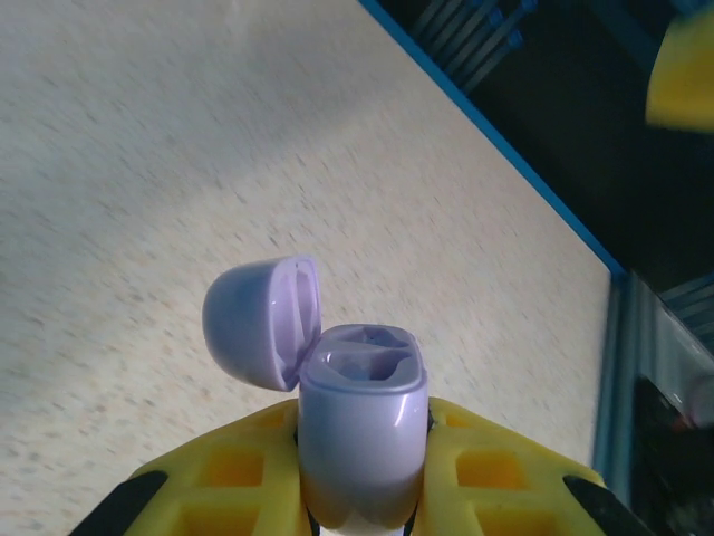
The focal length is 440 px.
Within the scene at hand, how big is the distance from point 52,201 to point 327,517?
240mm

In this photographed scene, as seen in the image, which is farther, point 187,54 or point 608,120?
point 608,120

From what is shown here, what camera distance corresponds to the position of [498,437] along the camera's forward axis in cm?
7.6

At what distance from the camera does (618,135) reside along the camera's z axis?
1.868 feet

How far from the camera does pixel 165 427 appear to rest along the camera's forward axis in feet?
0.69

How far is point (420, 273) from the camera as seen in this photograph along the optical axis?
14.63 inches

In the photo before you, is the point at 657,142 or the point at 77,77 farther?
the point at 657,142

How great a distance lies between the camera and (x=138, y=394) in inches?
8.31

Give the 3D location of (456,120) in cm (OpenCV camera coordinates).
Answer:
(12.9, -19.0, 56.0)

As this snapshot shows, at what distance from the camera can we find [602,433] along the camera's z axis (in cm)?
40.6

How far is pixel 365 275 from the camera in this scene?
0.34 m

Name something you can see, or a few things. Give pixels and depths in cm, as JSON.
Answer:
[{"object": "purple case", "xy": [363, 391], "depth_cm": 6.6}]

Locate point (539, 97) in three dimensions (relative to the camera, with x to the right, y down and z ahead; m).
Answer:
(0.251, -0.233, 0.592)

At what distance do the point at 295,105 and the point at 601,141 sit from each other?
0.43 metres

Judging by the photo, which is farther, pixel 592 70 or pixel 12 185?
pixel 592 70

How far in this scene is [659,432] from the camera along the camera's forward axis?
43.3 cm

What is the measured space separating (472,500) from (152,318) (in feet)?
0.70
